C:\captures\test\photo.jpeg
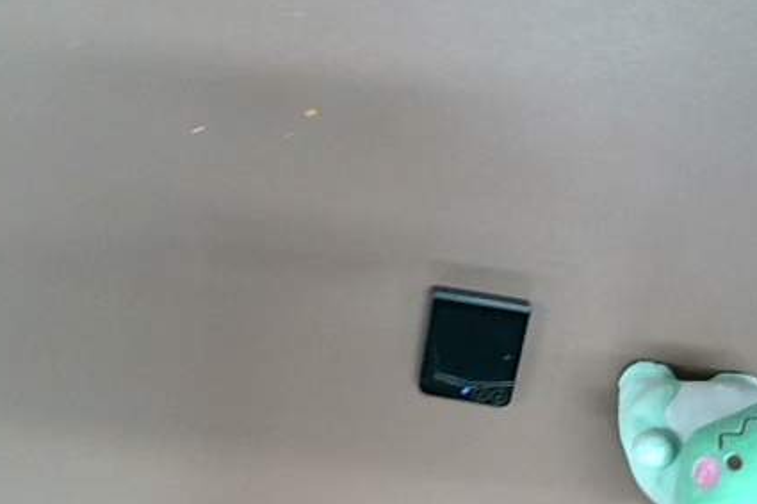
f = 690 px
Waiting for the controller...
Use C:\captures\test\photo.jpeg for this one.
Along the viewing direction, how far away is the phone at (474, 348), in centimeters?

50.5 centimetres

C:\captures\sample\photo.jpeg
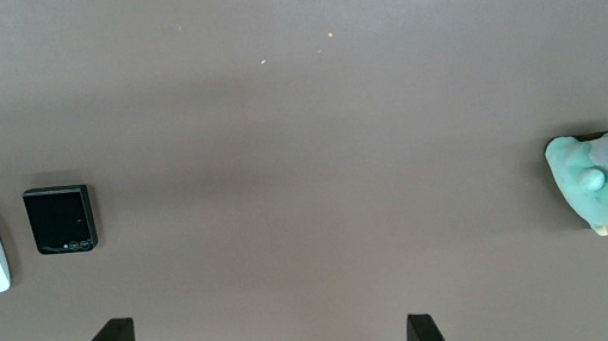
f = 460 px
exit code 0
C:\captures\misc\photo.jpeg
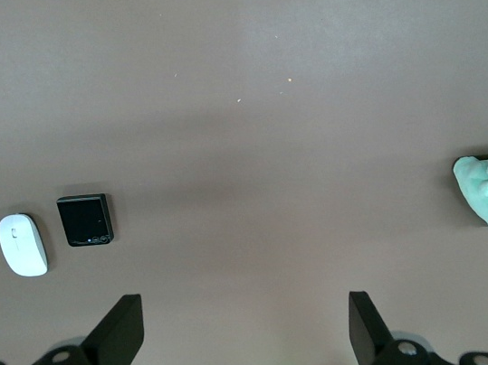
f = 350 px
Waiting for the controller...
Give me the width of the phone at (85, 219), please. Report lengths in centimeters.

7.6 centimetres

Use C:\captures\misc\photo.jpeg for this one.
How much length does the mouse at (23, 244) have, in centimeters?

10.8 centimetres

